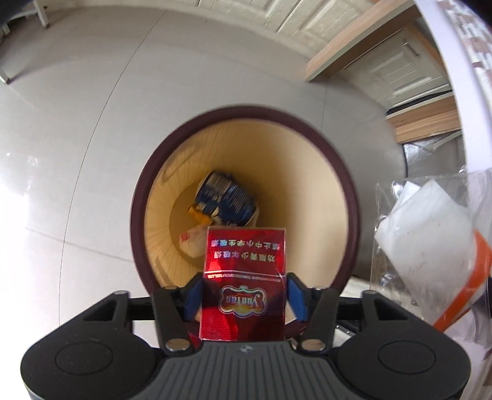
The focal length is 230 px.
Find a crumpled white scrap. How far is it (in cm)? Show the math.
Location: (192, 243)
Edges: (190, 257), (194, 227)
Size in pixels = √((194 − 190)² + (257 − 227)²) = 30 px
Actual size ≈ 5.4 cm
Depth = focal length × actual size ÷ size in pixels = 230 × 5.4 ÷ 30 = 41.4 cm
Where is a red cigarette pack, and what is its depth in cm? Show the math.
Location: (246, 277)
Edges: (203, 283), (286, 286)
Size in pixels = √((286 − 203)² + (286 − 283)²) = 83 px
Actual size ≈ 5.0 cm
Depth = focal length × actual size ÷ size in pixels = 230 × 5.0 ÷ 83 = 13.9 cm
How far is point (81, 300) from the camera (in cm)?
57.4
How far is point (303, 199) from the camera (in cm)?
33.3
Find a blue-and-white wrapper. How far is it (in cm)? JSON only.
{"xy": [228, 200], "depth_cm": 39.0}
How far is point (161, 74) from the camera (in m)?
0.629
